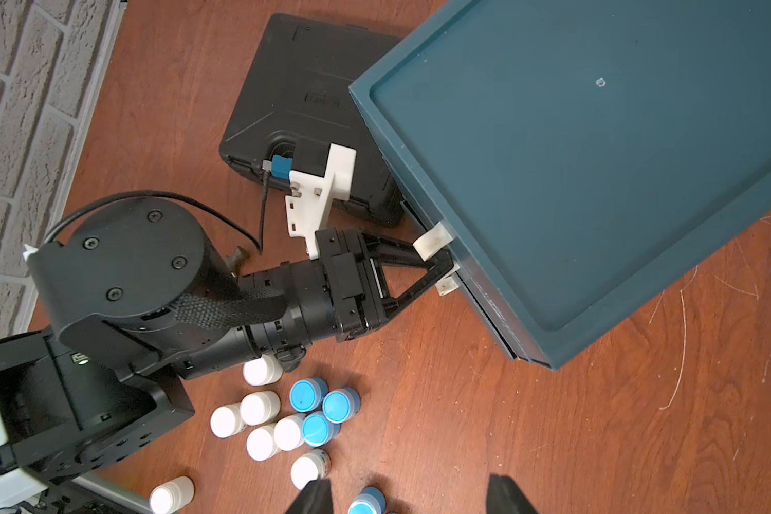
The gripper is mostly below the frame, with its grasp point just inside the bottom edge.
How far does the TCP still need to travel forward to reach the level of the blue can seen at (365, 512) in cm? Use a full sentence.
Along the tool axis, the blue can seen at (365, 512) sits beyond the tool tip by 17.1 cm.
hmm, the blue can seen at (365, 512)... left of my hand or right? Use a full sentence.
The blue can seen at (365, 512) lies to the gripper's left.
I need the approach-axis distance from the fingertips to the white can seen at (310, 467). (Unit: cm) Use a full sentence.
The fingertips would draw even with the white can seen at (310, 467) after a forward move of 20.1 cm.
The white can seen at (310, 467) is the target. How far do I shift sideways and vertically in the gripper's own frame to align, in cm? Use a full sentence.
In the tool frame, pointing the fingers straight at the white can seen at (310, 467) calls for a shift of 11.7 cm to the left and 23.1 cm down.
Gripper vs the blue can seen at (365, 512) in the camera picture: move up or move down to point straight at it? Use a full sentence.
In the wrist camera image, pointing straight at the blue can seen at (365, 512) requires the gripper to move down.
